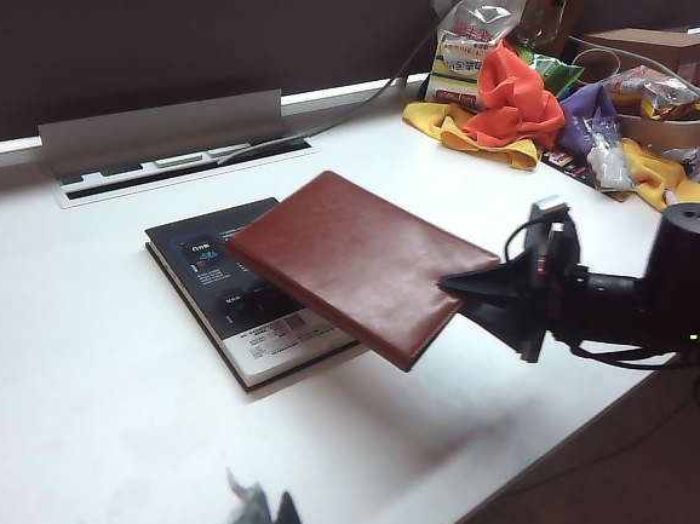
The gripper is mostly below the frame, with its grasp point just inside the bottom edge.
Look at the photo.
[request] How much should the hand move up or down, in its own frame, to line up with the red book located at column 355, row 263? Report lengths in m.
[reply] Down by 0.149m
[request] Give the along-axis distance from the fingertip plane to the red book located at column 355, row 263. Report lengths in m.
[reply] 0.404m
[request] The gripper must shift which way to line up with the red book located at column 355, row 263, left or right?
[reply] Right
